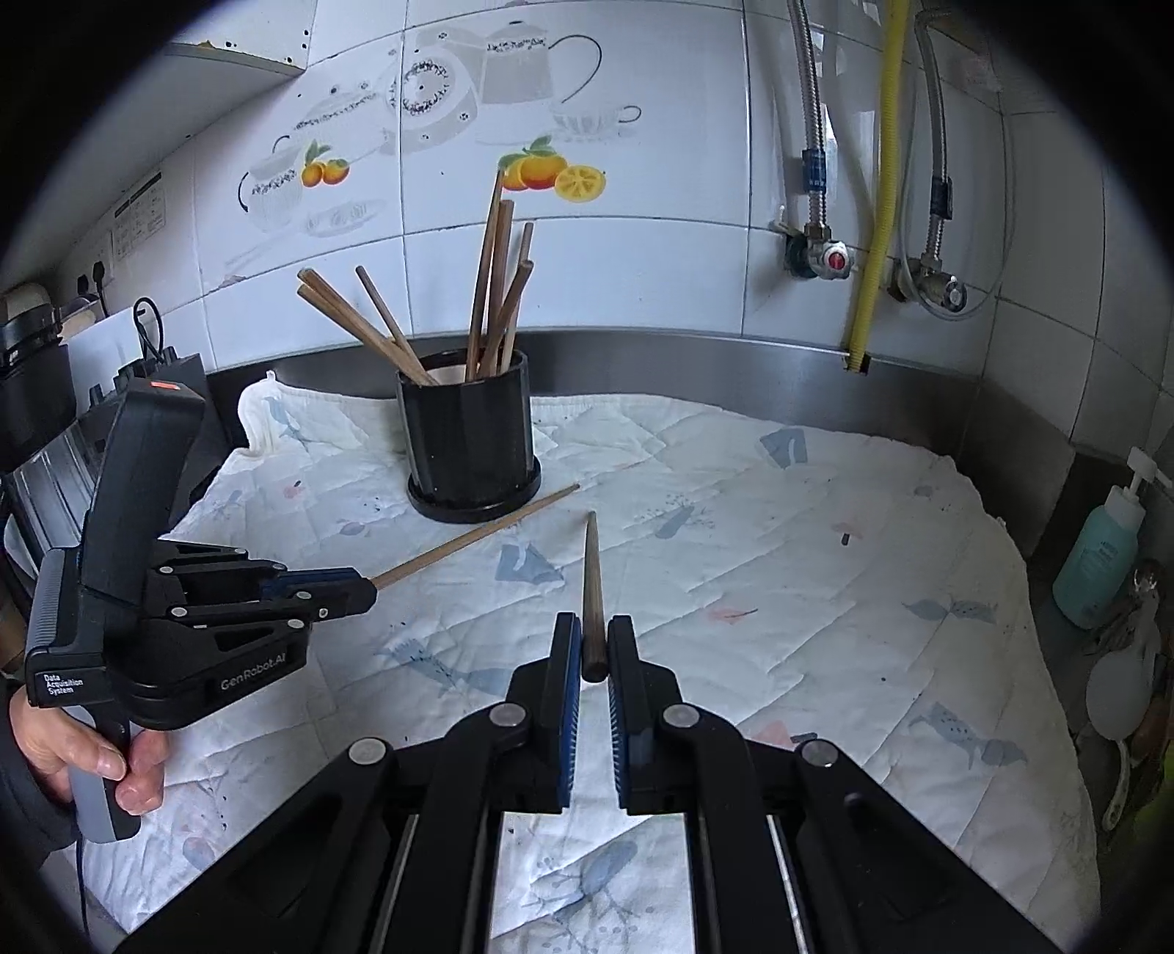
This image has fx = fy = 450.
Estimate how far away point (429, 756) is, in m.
0.064
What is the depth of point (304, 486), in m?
0.383
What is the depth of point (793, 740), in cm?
18.2
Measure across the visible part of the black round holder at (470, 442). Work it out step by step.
Physical size ≈ 9.4 cm
Opposite edges: (407, 442), (530, 429)
Apparent size = √((530 - 407)² + (442 - 429)²) = 124 px
